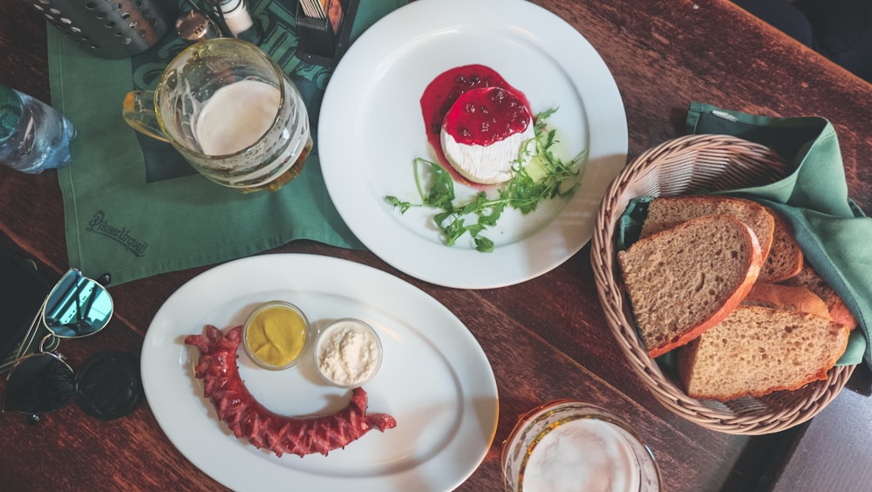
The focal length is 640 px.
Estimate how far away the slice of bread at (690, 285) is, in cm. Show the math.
Endpoints: (630, 305), (761, 254)
True size ≈ 11.2 cm
Apparent size = √((761 - 630)² + (305 - 254)²) = 141 px
Depth = focal length · true size / apparent size = 640 · 11.2 / 141 = 50.8 cm
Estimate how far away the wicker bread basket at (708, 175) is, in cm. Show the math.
Endpoints: (667, 140), (770, 433)
True size ≈ 24.3 cm
Apparent size = √((770 - 667)² + (433 - 140)²) = 311 px
Depth = focal length · true size / apparent size = 640 · 24.3 / 311 = 50.0 cm
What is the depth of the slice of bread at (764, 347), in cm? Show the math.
Endpoints: (678, 360), (848, 339)
True size ≈ 13.7 cm
Apparent size = √((848 - 678)² + (360 - 339)²) = 171 px
Depth = focal length · true size / apparent size = 640 · 13.7 / 171 = 51.3 cm
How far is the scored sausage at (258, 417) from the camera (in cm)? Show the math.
Endpoints: (184, 337), (367, 433)
True size ≈ 17.2 cm
Apparent size = √((367 - 184)² + (433 - 337)²) = 207 px
Depth = focal length · true size / apparent size = 640 · 17.2 / 207 = 53.2 cm
